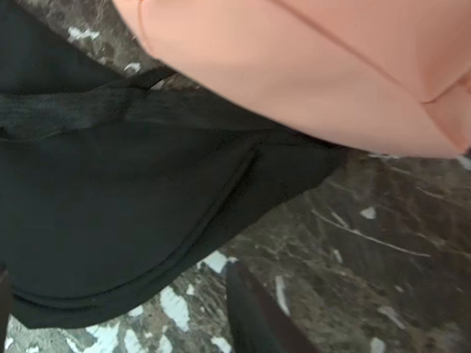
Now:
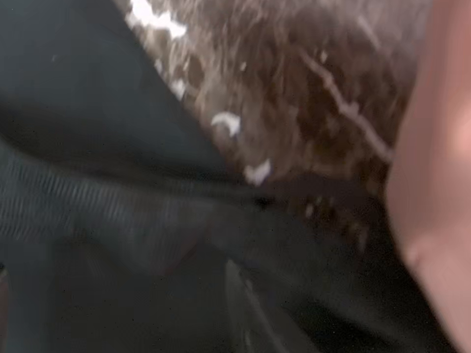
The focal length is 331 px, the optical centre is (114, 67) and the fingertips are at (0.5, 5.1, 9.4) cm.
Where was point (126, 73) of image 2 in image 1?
[70, 62]
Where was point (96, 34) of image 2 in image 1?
[52, 50]
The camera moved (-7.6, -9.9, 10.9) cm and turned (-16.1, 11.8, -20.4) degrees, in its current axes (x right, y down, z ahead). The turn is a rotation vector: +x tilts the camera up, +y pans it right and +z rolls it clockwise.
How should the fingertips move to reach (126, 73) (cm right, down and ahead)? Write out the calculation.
In image 1: (70, 62)
Lens distortion: small
Corrected for the turn = (70, 62) rotated by (16.1, -11.8, 20.4) degrees = (17, -65)
Shift in y = -65 − 73 = -138 px
Pixels from centre = -65 − 67 = -132 px
Depth = (focal length × move down − pixels from centre × move ahead) / shift = (331 × (-9.9) − (-132) × 10.9) / (-138) = (-3276.9 − (-1438.8)) / (-138) = -1838.1 / (-138) = 13.3 cm
Right of the camera = (x − centre x) × depth / focal length = (126 − 114) × 13.3 / 331 = 0.5 cm
Down from the camera = (y − centre y) × depth / focal length = (73 − 67) × 13.3 / 331 = 0.2 cm
Offset = (right, down, depth) − fingertips = (0.5, 0.2, 13.3) − (0.5, 5.1, 9.4) = (0.0, -4.9, 3.9) cm
Between the fingers? no
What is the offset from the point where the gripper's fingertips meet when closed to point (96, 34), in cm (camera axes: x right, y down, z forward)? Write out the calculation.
In image 1: (52, 50)
Lens distortion: small
Corrected for the turn = (52, 50) rotated by (16.1, -11.8, 20.4) degrees = (1, -87)
Shift in y = -87 − 34 = -121 px
Pixels from centre = -87 − 67 = -154 px
Depth = (focal length × move down − pixels from centre × move ahead) / shift = (331 × (-9.9) − (-154) × 10.9) / (-121) = (-3276.9 − (-1678.6)) / (-121) = -1598.3 / (-121) = 13.2 cm
Right of the camera = (x − centre x) × depth / focal length = (96 − 114) × 13.2 / 331 = -0.7 cm
Down from the camera = (y − centre y) × depth / focal length = (34 − 67) × 13.2 / 331 = -1.3 cm
Offset = (right, down, depth) − fingertips = (-0.7, -1.3, 13.2) − (0.5, 5.1, 9.4) = (-1.2, -6.4, 3.8) cm
Between the fingers? no
